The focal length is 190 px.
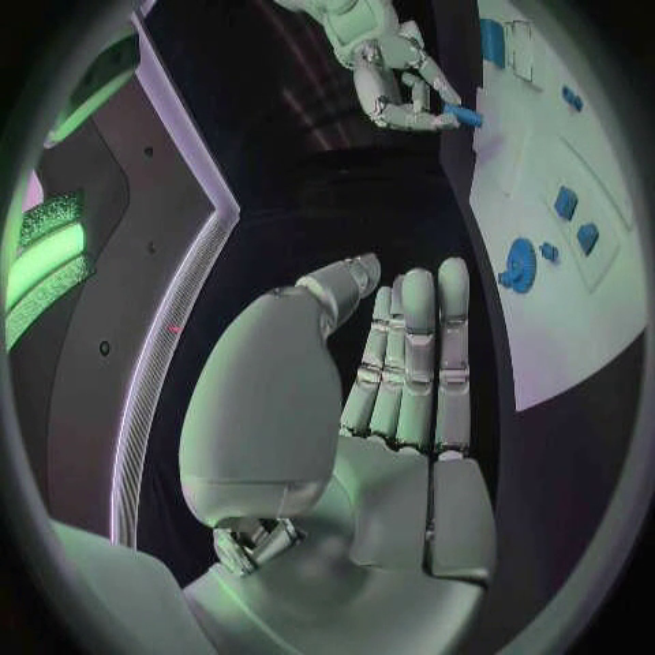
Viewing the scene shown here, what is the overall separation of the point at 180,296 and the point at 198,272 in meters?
0.23

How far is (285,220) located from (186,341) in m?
1.07

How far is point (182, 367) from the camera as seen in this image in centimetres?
109.4

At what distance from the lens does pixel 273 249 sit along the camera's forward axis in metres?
1.15

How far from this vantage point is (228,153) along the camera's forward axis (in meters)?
1.22

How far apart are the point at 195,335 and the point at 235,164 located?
1.25 metres

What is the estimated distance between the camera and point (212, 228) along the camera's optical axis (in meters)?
1.38

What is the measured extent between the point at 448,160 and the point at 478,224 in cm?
29.3

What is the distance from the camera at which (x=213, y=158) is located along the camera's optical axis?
4.054 ft

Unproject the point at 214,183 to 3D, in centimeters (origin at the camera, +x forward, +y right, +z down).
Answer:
(131.0, -105.6, -104.8)

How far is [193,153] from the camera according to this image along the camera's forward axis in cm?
103.1

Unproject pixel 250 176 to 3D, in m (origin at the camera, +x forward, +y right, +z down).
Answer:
(1.367, -0.714, -1.076)

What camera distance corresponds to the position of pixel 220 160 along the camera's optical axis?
1.29m

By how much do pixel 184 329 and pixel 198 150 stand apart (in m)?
1.25

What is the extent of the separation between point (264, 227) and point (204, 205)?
24.93 inches

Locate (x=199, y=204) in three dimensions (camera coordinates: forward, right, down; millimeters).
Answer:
(1224, -1119, -840)

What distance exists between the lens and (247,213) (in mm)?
1566

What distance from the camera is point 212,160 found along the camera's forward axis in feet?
4.03
